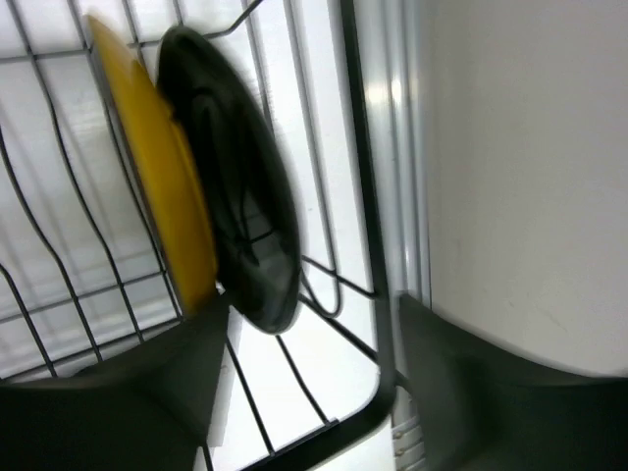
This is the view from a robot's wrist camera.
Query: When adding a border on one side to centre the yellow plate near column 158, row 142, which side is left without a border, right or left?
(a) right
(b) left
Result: a
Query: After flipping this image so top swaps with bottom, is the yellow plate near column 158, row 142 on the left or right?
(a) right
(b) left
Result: b
